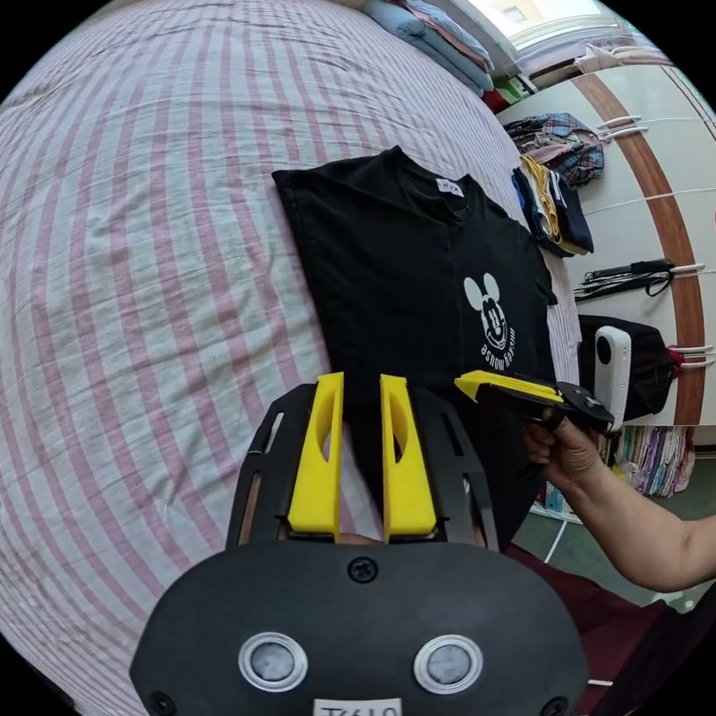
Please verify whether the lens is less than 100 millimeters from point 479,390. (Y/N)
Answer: N
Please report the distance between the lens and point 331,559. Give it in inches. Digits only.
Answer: 1.8
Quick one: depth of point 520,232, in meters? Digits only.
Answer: 0.457
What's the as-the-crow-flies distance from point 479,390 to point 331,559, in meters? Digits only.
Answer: 0.214
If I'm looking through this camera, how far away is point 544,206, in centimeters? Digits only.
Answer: 49.3
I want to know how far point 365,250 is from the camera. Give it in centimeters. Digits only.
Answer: 21.7
